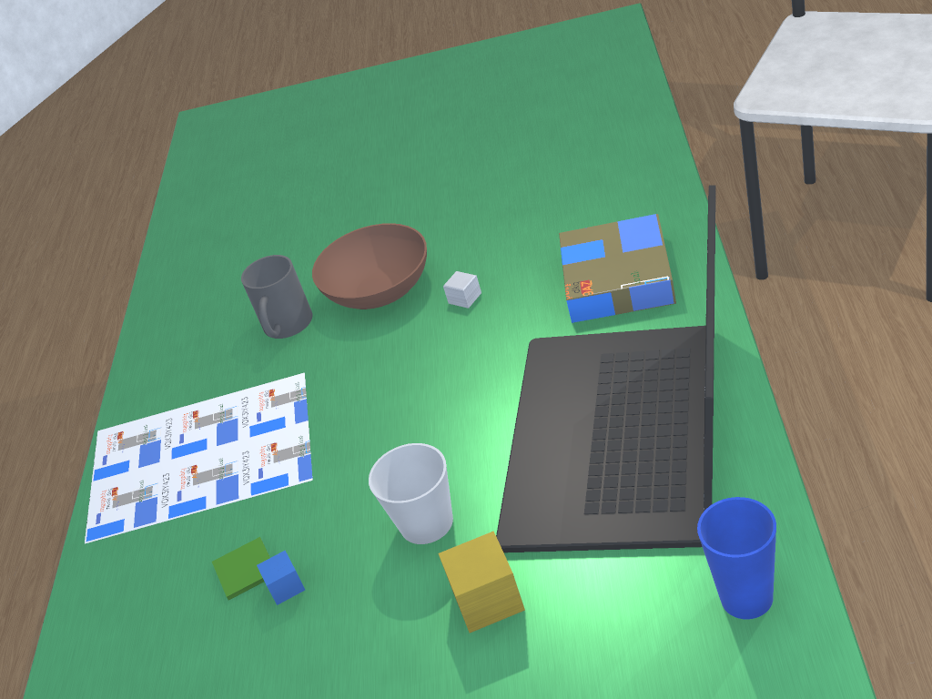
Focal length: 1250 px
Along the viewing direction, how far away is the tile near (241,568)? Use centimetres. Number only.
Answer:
146
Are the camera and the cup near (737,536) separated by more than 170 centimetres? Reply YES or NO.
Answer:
NO.
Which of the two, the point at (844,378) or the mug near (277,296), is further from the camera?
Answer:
point at (844,378)
